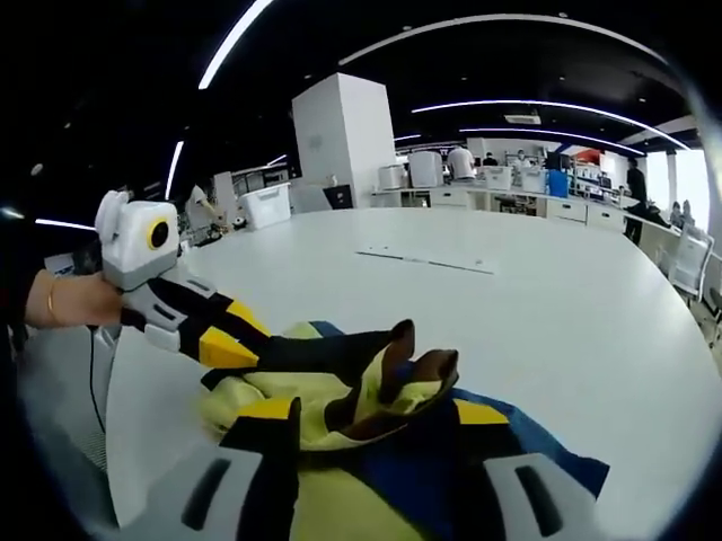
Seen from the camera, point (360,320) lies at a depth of 10.9 inches.
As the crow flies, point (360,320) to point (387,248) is 10.8 inches.
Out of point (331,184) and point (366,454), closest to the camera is point (366,454).
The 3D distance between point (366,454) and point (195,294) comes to 7.4 inches.
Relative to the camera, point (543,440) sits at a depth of 3.8 inches.
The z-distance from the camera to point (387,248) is 20.3 inches.
